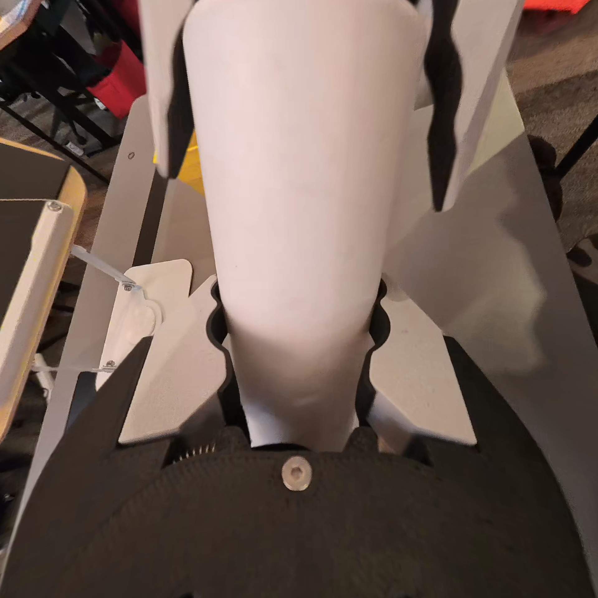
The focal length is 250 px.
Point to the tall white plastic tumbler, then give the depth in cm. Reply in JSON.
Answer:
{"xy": [301, 194], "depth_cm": 6.9}

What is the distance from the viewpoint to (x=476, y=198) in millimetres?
292

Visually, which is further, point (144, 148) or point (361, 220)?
point (144, 148)

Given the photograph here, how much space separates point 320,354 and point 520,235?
0.969 feet

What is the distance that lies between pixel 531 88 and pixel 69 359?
5.771 ft

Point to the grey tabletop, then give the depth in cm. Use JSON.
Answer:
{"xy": [517, 258], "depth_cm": 26.1}

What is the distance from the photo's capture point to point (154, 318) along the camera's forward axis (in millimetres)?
403

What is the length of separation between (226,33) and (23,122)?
1952 millimetres

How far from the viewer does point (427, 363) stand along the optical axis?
3.05 inches

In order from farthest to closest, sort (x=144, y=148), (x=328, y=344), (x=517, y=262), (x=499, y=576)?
(x=144, y=148) > (x=517, y=262) > (x=328, y=344) > (x=499, y=576)

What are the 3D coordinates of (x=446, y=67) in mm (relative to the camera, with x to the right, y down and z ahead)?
(46, -72, 78)

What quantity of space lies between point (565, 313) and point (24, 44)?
9.102 feet

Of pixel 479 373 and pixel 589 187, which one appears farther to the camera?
pixel 589 187

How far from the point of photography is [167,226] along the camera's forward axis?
0.472m

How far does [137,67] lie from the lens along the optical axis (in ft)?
6.783

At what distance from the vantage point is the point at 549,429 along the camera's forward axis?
217 mm

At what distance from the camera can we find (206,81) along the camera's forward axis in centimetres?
6.4

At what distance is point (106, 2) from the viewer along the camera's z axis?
2.174 metres

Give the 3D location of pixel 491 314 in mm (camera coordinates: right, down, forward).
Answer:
(195, 16, 255)
